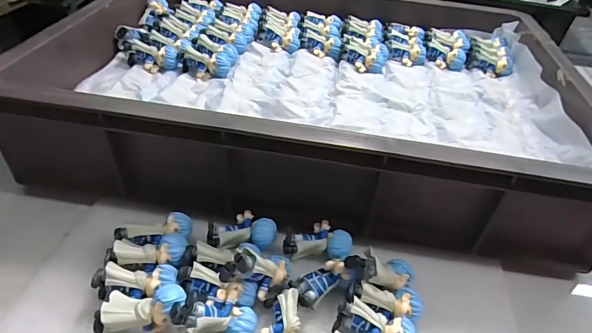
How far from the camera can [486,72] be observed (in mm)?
554

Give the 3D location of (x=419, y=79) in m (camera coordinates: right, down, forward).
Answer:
(0.172, -0.120, 0.530)

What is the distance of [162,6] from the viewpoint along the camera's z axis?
1.862 ft

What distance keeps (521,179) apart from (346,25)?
37.8cm

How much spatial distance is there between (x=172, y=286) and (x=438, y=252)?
0.250m

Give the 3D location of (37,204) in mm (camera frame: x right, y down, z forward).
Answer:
(-261, 38, 414)

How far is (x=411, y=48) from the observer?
55.6 cm

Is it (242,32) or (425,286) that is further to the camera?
(242,32)

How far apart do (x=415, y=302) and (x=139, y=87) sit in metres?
0.372

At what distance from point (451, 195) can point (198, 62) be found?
0.333 meters

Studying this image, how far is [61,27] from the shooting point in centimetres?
43.2

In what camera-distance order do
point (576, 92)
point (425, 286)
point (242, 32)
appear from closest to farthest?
point (425, 286), point (576, 92), point (242, 32)

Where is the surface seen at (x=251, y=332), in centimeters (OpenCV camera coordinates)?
(-3.3, 12.4, 30.3)

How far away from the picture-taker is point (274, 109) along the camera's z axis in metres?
0.444

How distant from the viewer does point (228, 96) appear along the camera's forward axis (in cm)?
45.2

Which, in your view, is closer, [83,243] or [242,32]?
[83,243]

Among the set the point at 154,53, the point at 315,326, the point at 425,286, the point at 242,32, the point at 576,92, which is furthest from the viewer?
the point at 242,32

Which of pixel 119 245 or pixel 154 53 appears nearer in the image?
pixel 119 245

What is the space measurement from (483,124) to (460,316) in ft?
0.733

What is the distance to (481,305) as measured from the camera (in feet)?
1.146

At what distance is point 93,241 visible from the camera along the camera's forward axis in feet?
1.218

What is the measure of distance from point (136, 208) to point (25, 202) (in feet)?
0.358

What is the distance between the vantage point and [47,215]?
1.315ft
